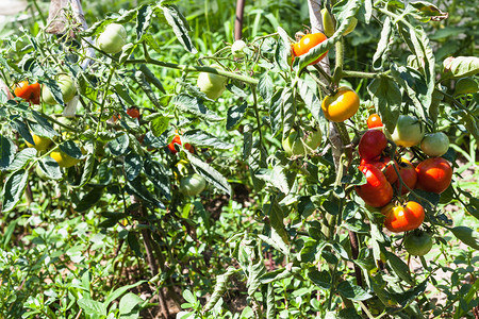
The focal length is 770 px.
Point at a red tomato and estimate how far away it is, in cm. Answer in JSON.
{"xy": [375, 187], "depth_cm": 118.5}
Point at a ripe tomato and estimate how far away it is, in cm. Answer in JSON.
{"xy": [403, 217], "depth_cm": 116.4}
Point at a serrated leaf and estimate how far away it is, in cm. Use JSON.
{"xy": [204, 139], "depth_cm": 129.5}
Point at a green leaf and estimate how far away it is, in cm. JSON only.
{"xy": [386, 100], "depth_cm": 111.6}
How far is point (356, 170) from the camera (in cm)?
119.2
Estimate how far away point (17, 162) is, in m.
1.304
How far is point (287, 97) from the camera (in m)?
1.085
